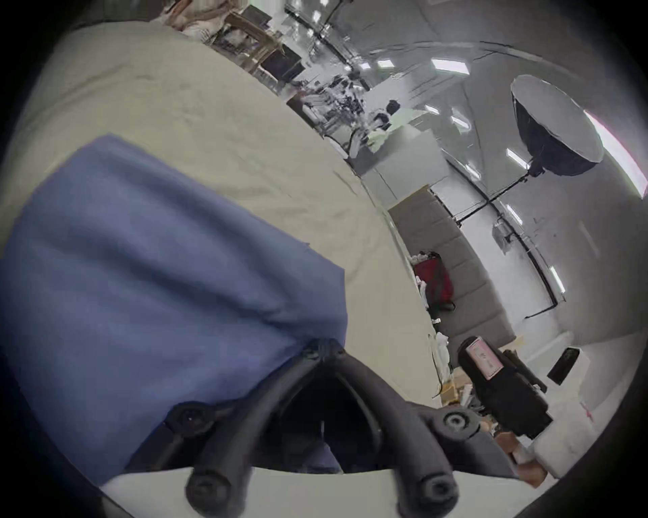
Query: Which is farther from the spot the photo was taken from, pixel (369, 360) or pixel (413, 214)? Use a full sentence.
Result: Of the two, pixel (369, 360) and pixel (413, 214), the farther is pixel (413, 214).
Query: Pixel (395, 155) — depth? Give it in cm. Use a full sentence.
Result: The photo places pixel (395, 155) at a depth of 277.8 cm.
Query: How far is pixel (413, 214) located from pixel (332, 114)? Give it in cm. Tell me briefly.
Result: Straight-line distance, pixel (413, 214) to pixel (332, 114): 329.2 cm.
Query: How far back from the lens is pixel (332, 114)? Give it in cm. Use a full sentence.
Result: Looking through the camera, pixel (332, 114) is about 313.4 cm away.
Query: So how far away from us is pixel (304, 131) in this picture? Give it in cm. Use a full sentence.
Result: In this image, the depth of pixel (304, 131) is roughly 63.8 cm.
Query: What's the as-the-crow-flies distance from pixel (250, 138) to pixel (395, 155)? Give it in cm. Use a full sentence.
Result: Going straight from pixel (250, 138) to pixel (395, 155) covers 323.4 cm.
Query: Estimate depth: pixel (403, 142). Give it in cm. Use a full sentence.
Result: The photo places pixel (403, 142) at a depth of 272.7 cm.
